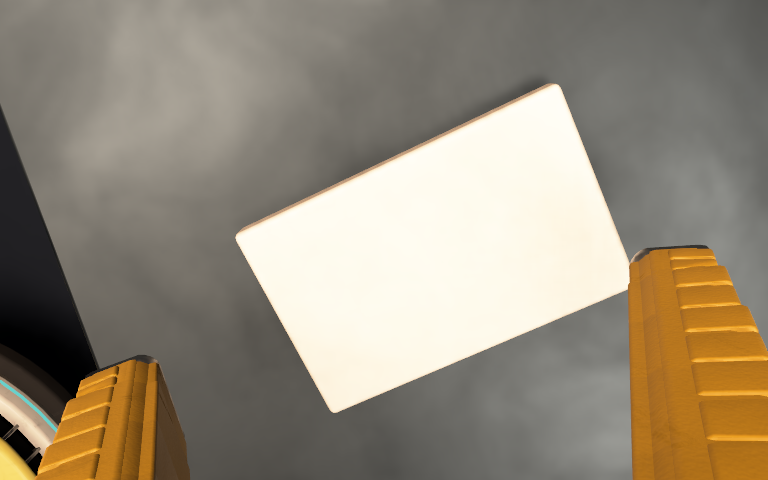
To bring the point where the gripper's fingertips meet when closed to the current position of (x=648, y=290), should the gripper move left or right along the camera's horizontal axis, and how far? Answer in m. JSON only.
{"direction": "right", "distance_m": 0.052}

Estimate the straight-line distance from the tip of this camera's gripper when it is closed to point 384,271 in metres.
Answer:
0.038

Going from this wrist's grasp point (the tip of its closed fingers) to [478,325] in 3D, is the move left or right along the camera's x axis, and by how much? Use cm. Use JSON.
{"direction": "right", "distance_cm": 2.7}

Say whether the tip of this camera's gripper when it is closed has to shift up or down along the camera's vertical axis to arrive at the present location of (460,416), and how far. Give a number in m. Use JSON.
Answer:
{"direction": "down", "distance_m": 0.034}

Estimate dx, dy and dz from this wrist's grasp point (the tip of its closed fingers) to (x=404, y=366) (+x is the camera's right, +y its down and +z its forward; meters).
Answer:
(0.003, 0.013, 0.041)

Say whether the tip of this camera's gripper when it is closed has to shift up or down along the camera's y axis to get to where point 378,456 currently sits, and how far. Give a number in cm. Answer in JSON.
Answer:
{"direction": "down", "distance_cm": 4.9}

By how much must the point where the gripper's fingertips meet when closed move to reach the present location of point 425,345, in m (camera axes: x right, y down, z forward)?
(0.010, 0.005, 0.039)

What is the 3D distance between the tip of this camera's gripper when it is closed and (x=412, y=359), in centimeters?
4.2

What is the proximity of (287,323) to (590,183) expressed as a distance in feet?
0.345

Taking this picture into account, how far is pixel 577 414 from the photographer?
0.729 ft

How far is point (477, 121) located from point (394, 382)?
89 millimetres

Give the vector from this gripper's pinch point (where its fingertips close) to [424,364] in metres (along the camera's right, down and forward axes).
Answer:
(0.010, 0.012, 0.041)

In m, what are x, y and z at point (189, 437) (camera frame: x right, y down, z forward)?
(-0.070, 0.072, 0.227)

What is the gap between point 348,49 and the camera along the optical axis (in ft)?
0.627

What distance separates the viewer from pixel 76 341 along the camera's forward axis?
0.893m

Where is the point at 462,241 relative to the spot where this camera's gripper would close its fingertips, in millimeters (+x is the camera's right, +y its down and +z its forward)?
(21, -29, 30)

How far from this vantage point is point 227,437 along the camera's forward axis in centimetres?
22.6

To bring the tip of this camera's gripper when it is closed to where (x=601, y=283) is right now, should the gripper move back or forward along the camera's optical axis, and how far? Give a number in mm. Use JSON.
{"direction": "forward", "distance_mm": 33}

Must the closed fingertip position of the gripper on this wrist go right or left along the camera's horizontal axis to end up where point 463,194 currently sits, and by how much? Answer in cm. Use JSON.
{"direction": "right", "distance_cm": 2.1}

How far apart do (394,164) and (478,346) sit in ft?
0.216
